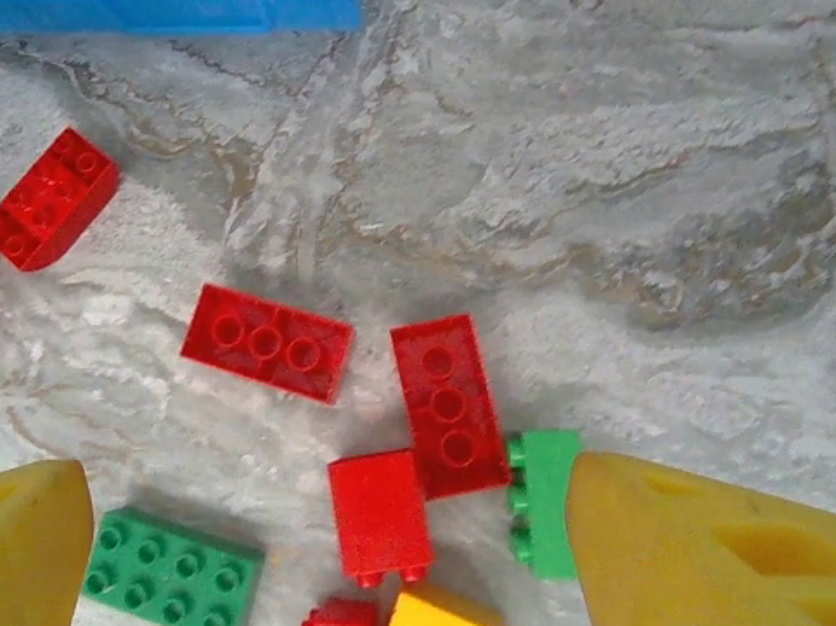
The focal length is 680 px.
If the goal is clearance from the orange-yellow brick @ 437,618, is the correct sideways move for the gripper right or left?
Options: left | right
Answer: left
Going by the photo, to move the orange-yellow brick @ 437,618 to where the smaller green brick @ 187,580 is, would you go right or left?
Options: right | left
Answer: left
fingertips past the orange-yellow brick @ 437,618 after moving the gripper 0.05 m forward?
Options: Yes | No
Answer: No
